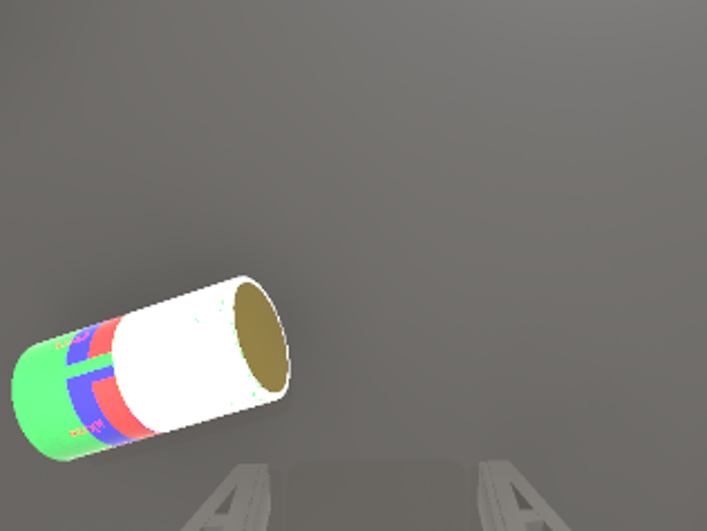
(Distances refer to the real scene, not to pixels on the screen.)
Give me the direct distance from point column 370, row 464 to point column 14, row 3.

12.4 centimetres.

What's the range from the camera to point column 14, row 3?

16.0 centimetres.

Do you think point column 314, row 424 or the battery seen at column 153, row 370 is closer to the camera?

The battery seen at column 153, row 370.

